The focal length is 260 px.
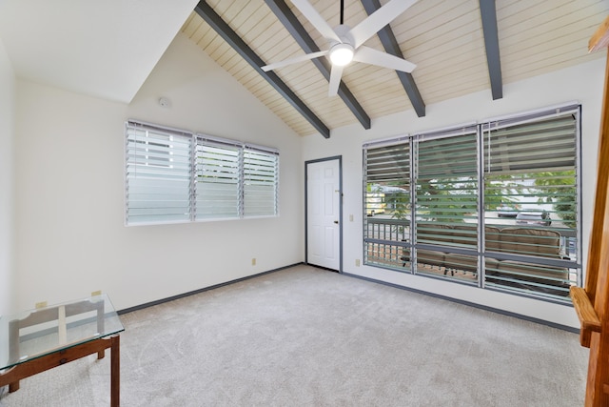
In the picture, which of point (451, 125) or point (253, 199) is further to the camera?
point (253, 199)

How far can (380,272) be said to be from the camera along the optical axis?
4086 mm

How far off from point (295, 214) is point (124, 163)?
2.90m

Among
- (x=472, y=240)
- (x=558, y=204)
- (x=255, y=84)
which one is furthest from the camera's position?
(x=255, y=84)

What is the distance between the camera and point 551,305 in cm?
272

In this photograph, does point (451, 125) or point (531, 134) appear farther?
point (451, 125)

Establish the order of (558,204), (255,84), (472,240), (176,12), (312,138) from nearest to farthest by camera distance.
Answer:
(176,12), (558,204), (472,240), (255,84), (312,138)

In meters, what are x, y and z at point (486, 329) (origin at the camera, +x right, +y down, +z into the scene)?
(1.85, 1.27, 2.65)

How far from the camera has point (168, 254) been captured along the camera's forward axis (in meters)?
3.39

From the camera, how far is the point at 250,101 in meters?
4.30

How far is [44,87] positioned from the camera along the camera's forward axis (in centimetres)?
254

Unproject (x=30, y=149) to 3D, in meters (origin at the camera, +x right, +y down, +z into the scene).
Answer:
(-2.59, -0.51, 2.47)

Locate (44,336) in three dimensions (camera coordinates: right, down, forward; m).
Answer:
(-1.66, 0.85, 1.67)

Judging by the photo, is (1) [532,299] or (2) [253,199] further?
(2) [253,199]

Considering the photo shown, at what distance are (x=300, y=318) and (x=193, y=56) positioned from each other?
3.70 m

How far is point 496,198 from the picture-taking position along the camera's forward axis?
3.03m

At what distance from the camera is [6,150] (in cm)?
211

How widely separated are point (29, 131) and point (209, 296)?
257 centimetres

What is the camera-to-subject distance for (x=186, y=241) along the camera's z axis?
3543 mm

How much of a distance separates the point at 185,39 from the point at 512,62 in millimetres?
3948

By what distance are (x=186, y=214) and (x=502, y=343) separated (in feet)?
12.3

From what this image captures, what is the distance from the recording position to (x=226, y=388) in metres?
1.84

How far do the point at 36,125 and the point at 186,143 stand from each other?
1.41 metres
